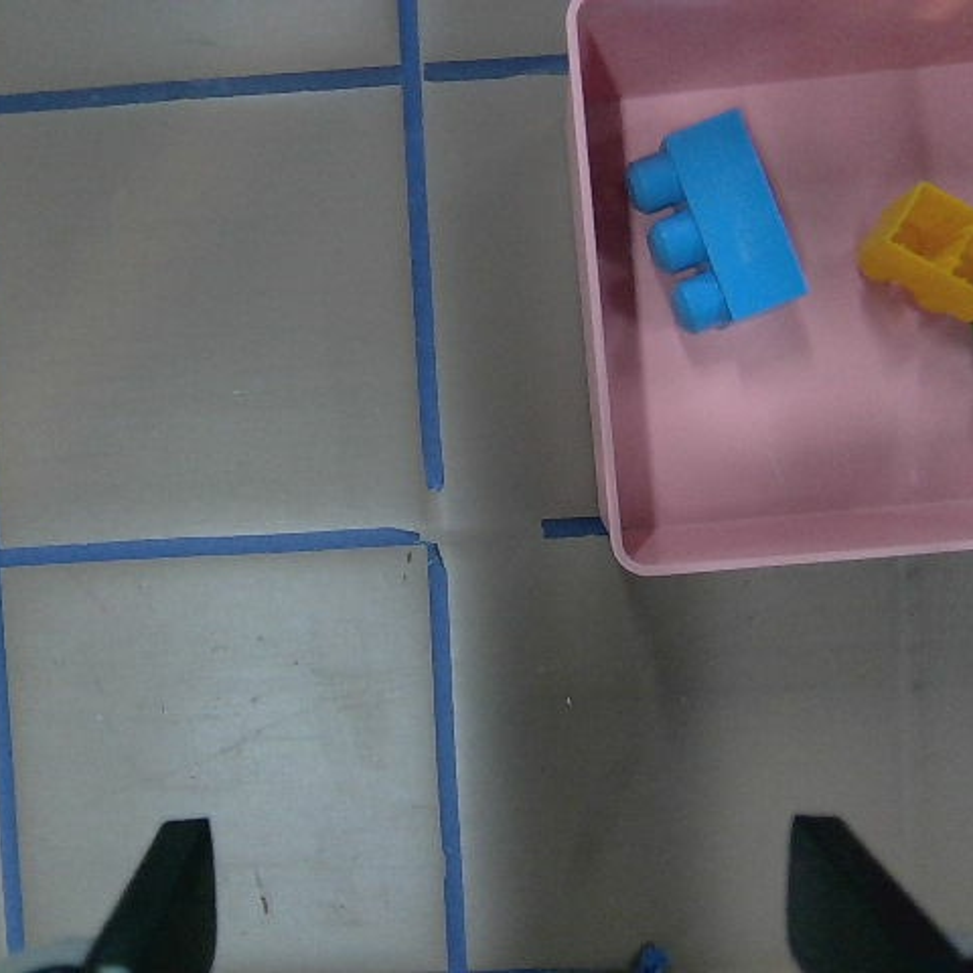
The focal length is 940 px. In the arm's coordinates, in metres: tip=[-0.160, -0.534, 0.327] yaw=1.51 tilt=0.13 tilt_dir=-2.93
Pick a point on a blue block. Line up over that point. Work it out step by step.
Blue block: at (726, 234)
Spot straight below the gripper: (484, 605)
Error right in the image ≈ 0.117 m
Error up in the image ≈ 0.179 m
Image right, in the arm's axes = (cos(yaw), sin(yaw)) = (cos(1.51), sin(1.51)) = (0.061, 0.998)
Image up, in the arm's axes = (-sin(yaw), cos(yaw)) = (-0.998, 0.061)
Move = error right × image right + error up × image up = 0.117 × (0.061, 0.998) + 0.179 × (-0.998, 0.061) = (-0.172, 0.128) m
Target = tip + move = (-0.160, -0.534) + (-0.172, 0.128) = (-0.332, -0.406) m
Distance to move = √((-0.172)² + 0.128²) = 0.214 m
Lined up before moving (within 0.02 m)? 0.214 ≥ 0.02, so no
